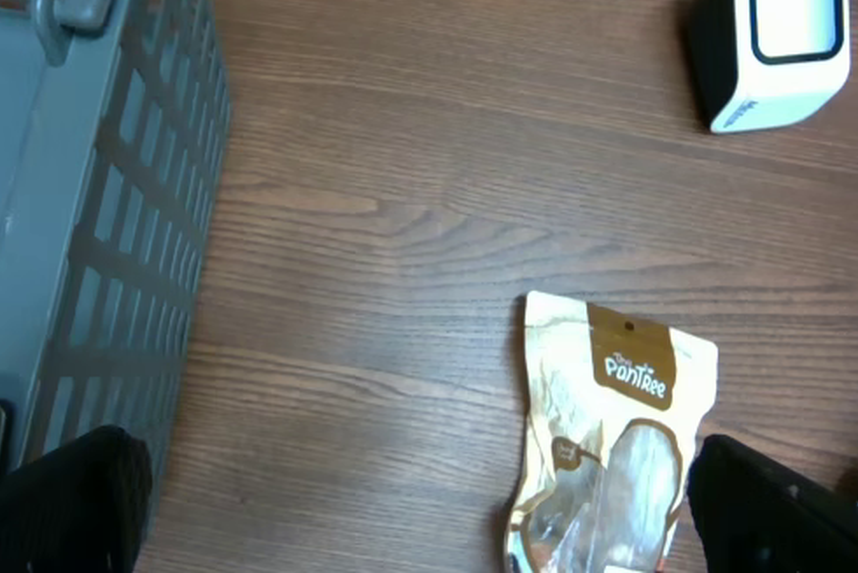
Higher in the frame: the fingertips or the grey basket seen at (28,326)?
The grey basket seen at (28,326).
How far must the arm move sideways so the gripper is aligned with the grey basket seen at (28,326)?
9.8 cm to the left.
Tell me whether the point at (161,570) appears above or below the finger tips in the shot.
Below.
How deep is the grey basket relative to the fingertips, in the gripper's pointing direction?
5.2 cm.
